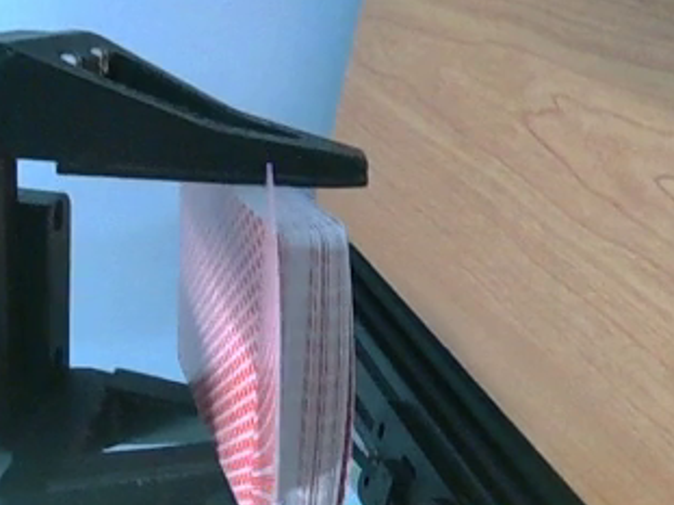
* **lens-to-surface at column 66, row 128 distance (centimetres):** 16
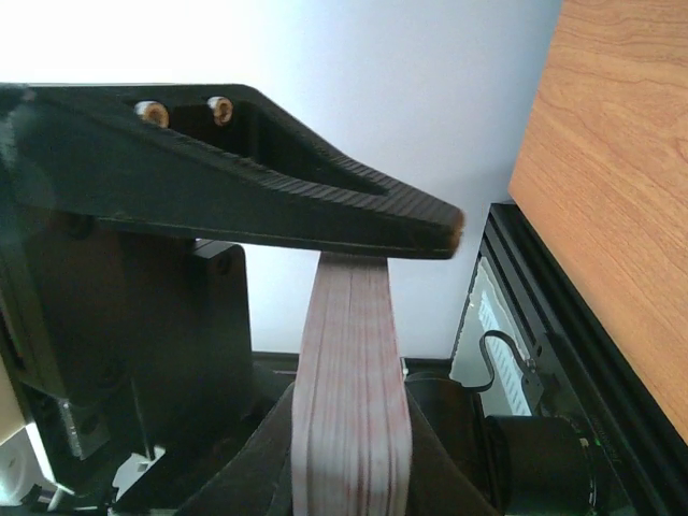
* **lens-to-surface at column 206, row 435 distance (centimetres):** 12
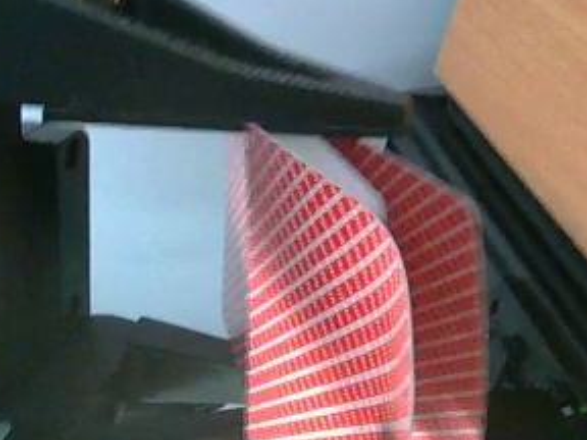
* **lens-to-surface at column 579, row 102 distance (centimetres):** 39
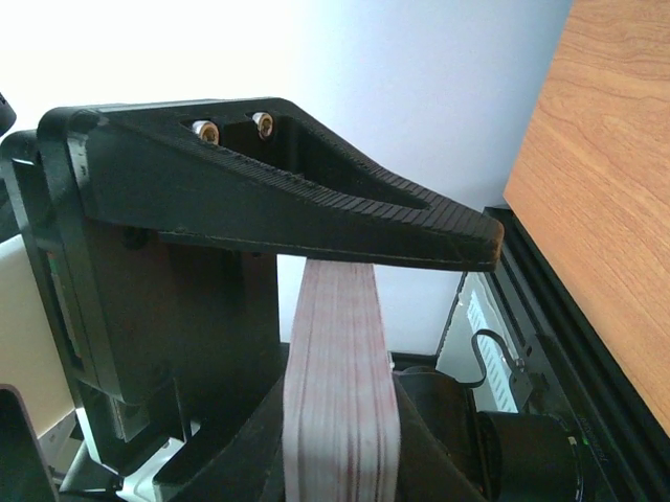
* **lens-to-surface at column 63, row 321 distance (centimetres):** 9
